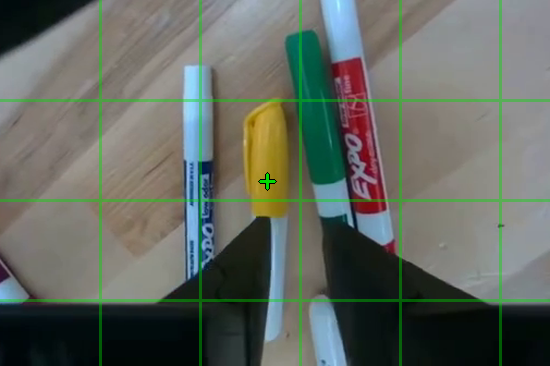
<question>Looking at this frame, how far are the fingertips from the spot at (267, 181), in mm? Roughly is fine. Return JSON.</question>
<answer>{"value_mm": 20}</answer>
